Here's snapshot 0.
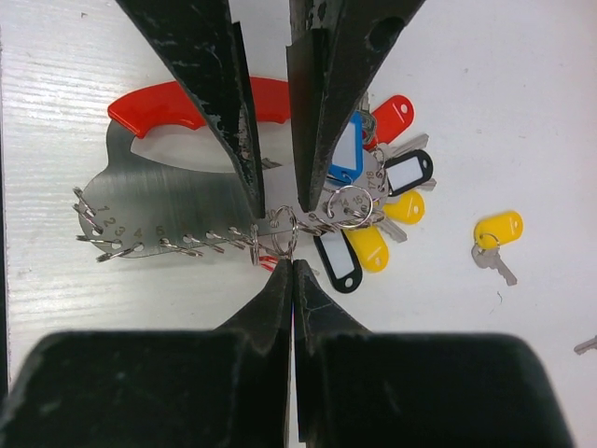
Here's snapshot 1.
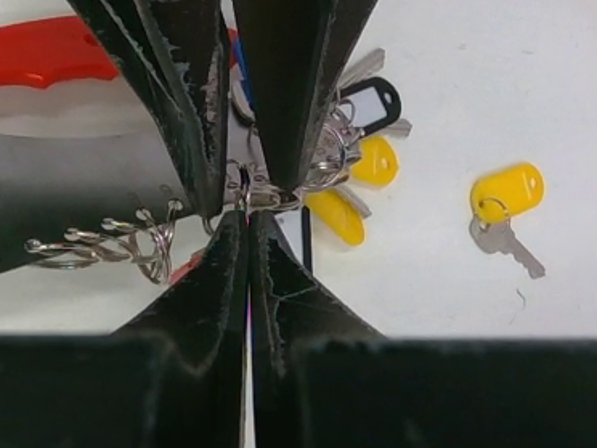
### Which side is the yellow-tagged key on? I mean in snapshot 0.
right

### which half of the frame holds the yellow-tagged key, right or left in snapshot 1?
right

